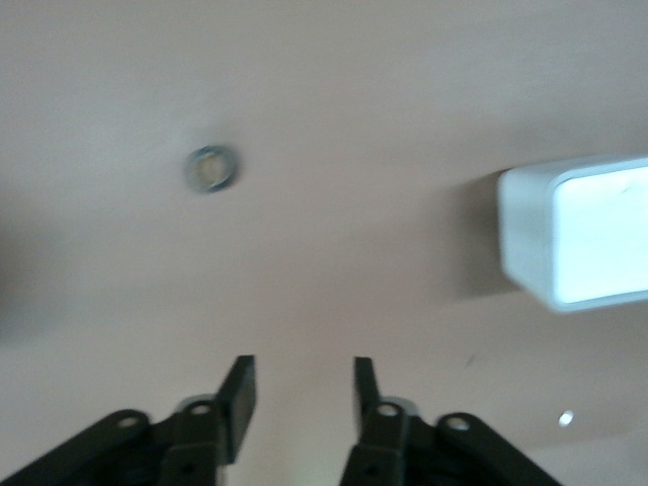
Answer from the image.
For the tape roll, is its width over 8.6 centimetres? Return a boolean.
False

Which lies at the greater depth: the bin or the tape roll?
The tape roll

